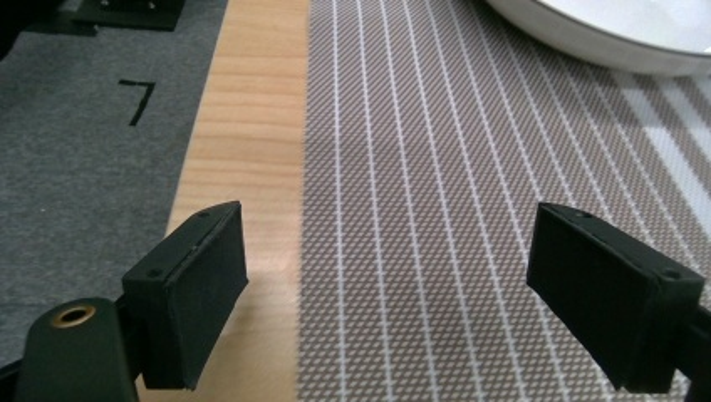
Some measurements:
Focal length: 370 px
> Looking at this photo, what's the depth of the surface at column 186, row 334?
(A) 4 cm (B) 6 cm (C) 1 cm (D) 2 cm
B
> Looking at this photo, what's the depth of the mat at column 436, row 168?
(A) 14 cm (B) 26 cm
A
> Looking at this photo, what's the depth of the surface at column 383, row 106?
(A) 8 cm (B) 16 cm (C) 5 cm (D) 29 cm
B
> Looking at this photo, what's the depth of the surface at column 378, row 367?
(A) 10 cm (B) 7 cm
A
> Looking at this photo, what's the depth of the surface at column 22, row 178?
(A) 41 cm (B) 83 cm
B
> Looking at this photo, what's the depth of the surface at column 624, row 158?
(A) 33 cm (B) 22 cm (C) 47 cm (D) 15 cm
D
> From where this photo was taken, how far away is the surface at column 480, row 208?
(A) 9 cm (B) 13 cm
B
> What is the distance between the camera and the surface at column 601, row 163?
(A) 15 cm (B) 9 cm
A
